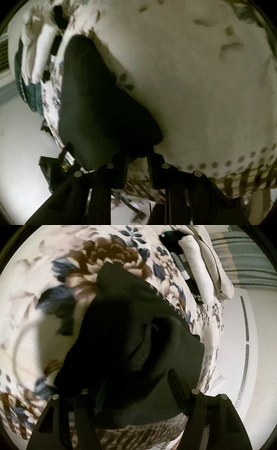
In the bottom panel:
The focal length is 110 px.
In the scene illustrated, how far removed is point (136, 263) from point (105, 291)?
101mm

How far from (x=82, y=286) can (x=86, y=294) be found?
0.043 ft

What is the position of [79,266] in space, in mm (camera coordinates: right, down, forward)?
(-82, -103, 104)

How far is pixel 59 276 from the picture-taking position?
87 millimetres

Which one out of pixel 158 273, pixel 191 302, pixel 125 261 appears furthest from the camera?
pixel 191 302

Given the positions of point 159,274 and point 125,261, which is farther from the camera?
point 159,274

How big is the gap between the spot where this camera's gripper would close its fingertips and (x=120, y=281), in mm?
126

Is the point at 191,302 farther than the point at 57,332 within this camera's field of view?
Yes

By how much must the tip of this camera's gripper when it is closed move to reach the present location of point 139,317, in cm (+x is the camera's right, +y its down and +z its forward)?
(0.0, -7.2, 3.1)

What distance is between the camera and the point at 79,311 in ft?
0.383

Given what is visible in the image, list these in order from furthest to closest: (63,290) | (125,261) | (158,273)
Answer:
(158,273), (125,261), (63,290)

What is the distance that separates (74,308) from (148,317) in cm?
11.5

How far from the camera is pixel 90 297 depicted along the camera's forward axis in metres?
0.123

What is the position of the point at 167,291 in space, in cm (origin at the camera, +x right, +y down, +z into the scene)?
(7.0, -12.6, 23.9)

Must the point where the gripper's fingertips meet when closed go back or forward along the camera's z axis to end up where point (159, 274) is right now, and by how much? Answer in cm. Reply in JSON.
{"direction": "forward", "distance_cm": 8.6}

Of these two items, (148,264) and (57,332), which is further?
(148,264)

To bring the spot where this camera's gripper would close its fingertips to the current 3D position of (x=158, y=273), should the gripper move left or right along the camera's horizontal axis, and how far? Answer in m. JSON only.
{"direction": "right", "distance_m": 0.043}

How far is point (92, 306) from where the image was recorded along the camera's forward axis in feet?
0.414

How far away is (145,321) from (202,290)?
30.3 cm

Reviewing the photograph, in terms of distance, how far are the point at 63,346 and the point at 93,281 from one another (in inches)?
3.76

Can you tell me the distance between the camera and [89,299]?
0.401 ft

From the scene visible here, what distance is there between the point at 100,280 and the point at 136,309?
0.228 feet

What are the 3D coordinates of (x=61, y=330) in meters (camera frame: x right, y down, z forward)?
(-0.095, -0.014, 0.103)

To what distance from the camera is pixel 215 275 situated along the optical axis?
0.250m

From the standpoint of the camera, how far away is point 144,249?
0.178 metres

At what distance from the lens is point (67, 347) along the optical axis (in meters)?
0.110

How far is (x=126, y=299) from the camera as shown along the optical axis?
0.480 ft
